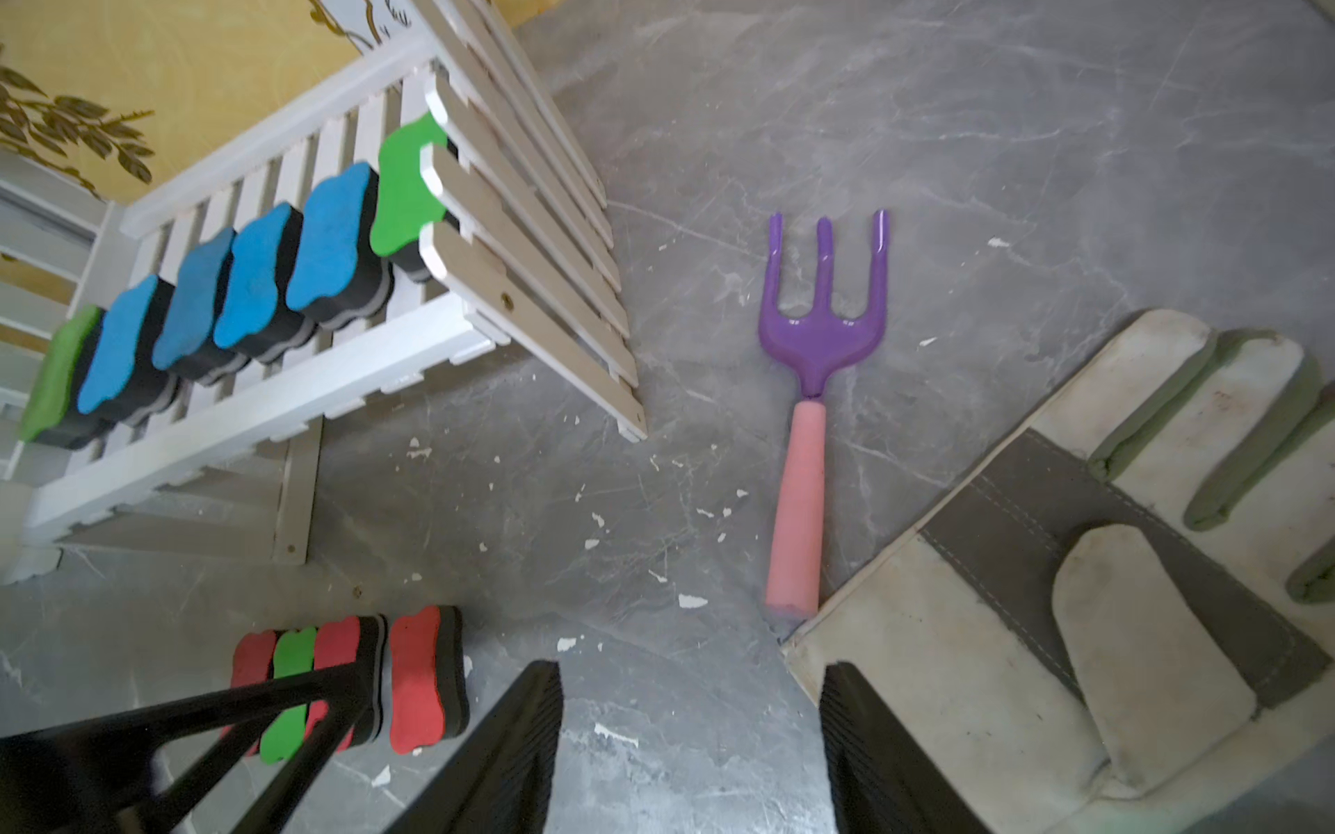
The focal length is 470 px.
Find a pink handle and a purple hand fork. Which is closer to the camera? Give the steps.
Pink handle: at (799, 519), depth ≈ 23.4 cm
Purple hand fork: at (818, 342), depth ≈ 27.3 cm
Depths: 23.4 < 27.3
Closer: pink handle
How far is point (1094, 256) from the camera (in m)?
0.250
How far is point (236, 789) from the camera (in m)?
0.310
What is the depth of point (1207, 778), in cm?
17.3
